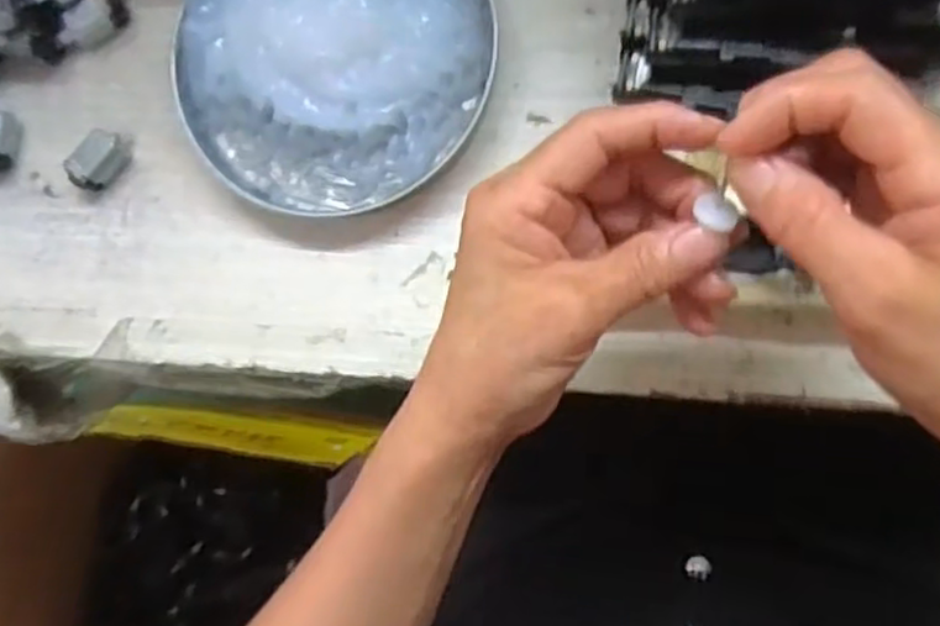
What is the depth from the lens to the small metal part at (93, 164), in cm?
39.9
